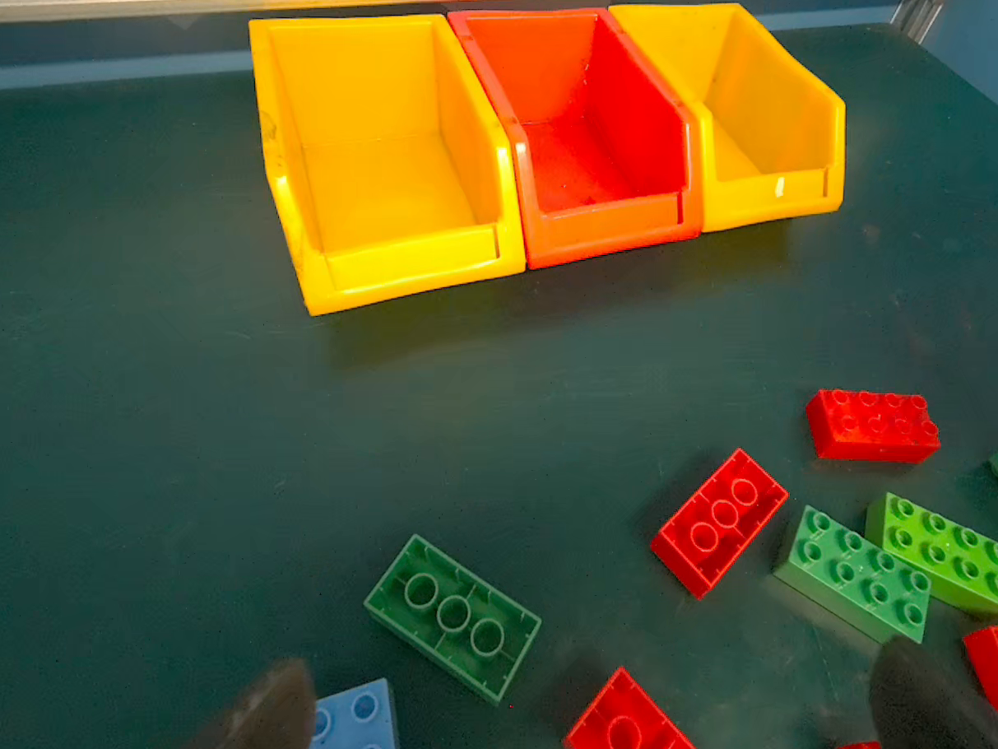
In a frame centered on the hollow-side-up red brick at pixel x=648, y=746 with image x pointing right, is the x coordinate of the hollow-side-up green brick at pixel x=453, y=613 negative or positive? negative
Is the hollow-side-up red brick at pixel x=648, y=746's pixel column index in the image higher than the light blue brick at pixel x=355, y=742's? yes
